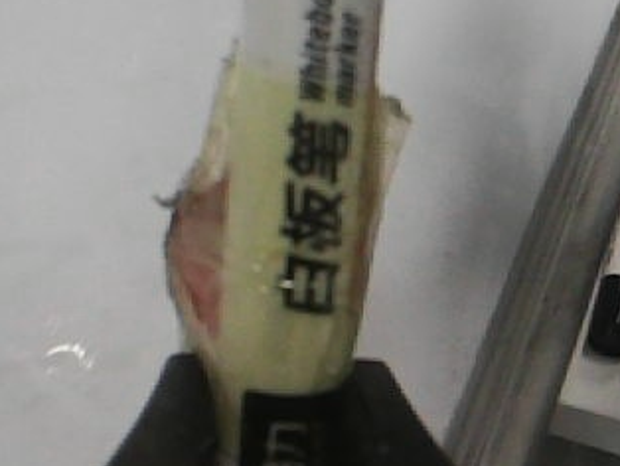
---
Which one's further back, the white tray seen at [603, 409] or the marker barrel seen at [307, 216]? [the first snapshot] the white tray
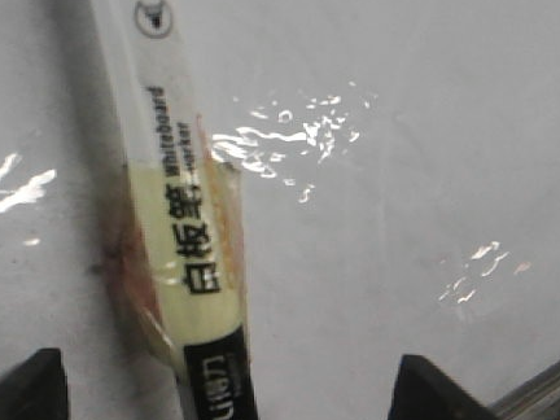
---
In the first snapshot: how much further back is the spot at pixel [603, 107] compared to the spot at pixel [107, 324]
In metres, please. 0.089 meters
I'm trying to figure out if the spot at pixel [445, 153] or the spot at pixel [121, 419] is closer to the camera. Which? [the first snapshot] the spot at pixel [121, 419]
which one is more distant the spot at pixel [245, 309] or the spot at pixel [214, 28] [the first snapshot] the spot at pixel [214, 28]
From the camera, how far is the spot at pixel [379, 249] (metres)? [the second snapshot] 0.191 meters
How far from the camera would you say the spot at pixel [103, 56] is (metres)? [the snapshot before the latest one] 0.187 meters
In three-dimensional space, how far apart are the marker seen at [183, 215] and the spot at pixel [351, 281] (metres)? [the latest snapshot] 0.086 meters
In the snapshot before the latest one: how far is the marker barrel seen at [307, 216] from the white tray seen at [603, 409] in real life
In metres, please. 0.309 meters
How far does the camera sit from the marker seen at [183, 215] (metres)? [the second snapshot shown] 0.109 meters
